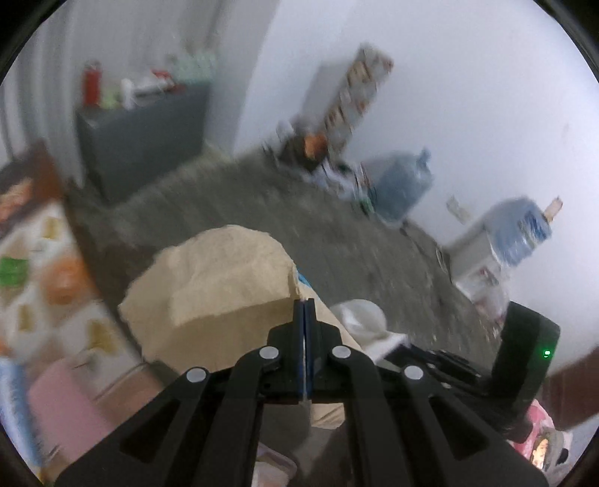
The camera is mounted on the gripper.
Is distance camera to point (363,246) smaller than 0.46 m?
no
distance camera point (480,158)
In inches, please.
37.4 in
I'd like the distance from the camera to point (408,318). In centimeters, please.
95.2 cm
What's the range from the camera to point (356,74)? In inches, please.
34.0 in
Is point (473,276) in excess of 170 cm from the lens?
no
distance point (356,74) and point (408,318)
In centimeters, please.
121.0 cm
